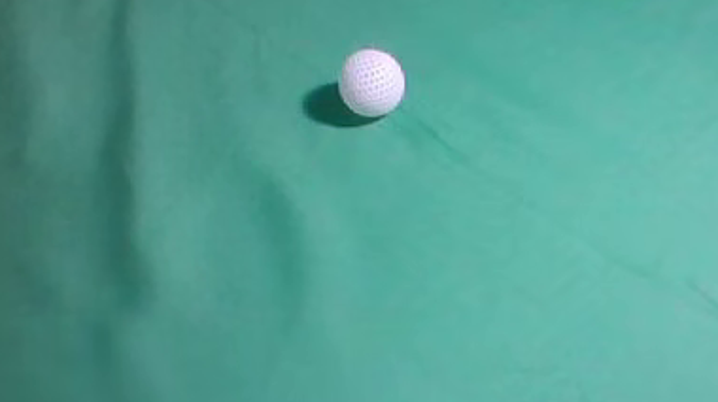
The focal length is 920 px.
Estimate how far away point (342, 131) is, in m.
0.586
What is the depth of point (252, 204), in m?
0.550
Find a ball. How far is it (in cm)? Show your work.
Position in the image: (373, 76)
Edge pixels: (339, 83), (405, 83)
Span in pixels = 405 - 339 = 66 px
Real span ≈ 4.0 cm
Depth = focal length × real span / span in pixels = 920 × 4.0 / 66 = 55.8 cm
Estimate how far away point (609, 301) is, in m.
0.488
